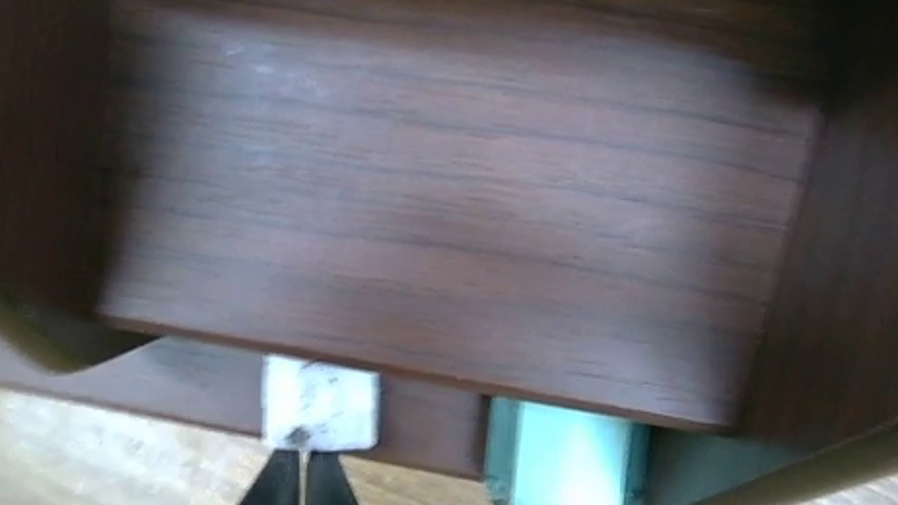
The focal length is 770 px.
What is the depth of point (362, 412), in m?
0.138
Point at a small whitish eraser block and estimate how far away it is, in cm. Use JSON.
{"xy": [319, 408], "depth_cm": 13.7}
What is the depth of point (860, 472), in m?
0.082
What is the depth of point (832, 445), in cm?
8.1
